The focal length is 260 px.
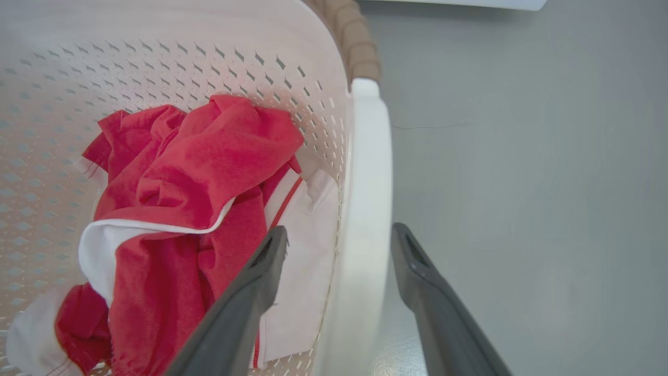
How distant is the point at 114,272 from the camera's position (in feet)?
0.45

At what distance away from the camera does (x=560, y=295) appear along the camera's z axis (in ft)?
0.64

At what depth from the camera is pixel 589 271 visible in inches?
7.66

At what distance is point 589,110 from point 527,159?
6.9 cm

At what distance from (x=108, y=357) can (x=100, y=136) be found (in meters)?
0.18

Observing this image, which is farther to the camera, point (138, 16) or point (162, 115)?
point (162, 115)

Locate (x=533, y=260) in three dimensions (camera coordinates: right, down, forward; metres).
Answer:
(0.160, 0.058, 0.203)

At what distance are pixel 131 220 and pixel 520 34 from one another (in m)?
0.33

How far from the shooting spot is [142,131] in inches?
8.34

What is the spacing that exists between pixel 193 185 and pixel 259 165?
0.04 meters

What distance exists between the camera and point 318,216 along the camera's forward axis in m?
0.19

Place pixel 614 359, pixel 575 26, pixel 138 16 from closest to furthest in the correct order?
1. pixel 138 16
2. pixel 614 359
3. pixel 575 26

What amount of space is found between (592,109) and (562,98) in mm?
25

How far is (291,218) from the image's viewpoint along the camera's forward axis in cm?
17.6

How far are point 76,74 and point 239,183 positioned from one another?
155 millimetres

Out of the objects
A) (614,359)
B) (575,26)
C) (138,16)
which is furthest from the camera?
(575,26)

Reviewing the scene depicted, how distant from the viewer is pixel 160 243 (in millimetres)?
143

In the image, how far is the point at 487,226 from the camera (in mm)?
212

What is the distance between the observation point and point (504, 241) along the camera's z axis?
0.684ft

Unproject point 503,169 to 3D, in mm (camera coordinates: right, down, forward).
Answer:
(144, -16, 216)

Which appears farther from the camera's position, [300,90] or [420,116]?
[420,116]

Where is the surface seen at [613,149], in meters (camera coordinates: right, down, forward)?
(0.232, -0.032, 0.204)
